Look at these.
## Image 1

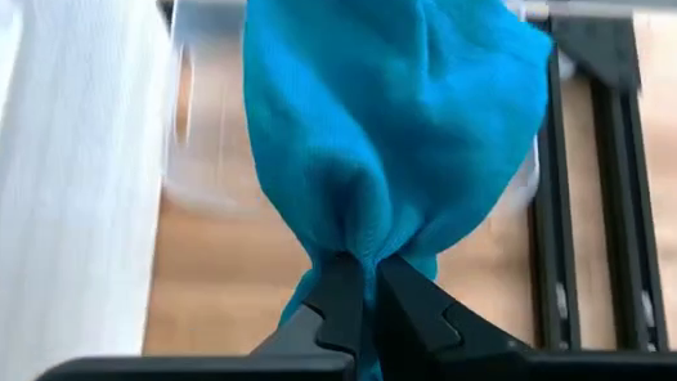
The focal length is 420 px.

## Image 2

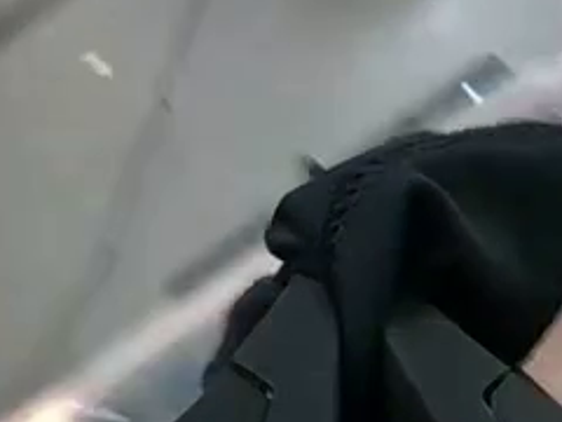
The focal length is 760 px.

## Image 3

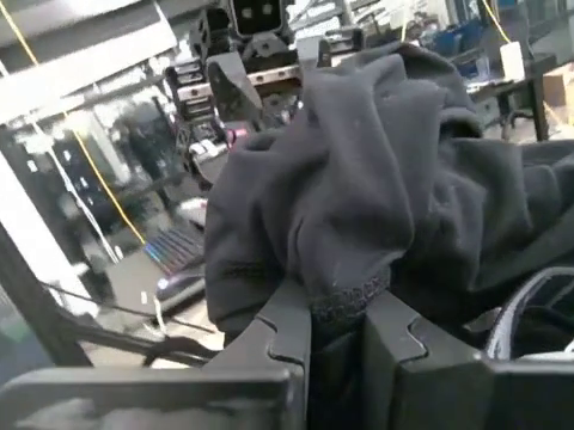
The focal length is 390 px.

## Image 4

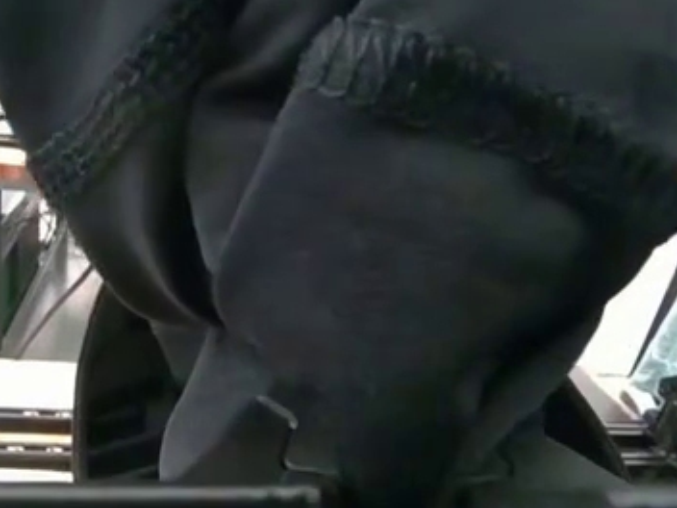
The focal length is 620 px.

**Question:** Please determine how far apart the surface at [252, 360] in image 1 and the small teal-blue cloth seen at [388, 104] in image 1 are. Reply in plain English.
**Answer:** I'd say 0.084 meters.

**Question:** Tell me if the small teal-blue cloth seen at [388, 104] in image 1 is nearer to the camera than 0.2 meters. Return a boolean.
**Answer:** True

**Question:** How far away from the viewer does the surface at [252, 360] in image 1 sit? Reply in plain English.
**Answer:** It's about 0.035 meters away.

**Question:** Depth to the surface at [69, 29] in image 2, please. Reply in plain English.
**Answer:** It's roughly 1.776 meters from the lens.

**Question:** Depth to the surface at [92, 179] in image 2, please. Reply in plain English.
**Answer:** Looks like 1.595 meters.

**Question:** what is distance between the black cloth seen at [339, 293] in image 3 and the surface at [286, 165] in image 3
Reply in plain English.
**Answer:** Approximately 0.036 meters.

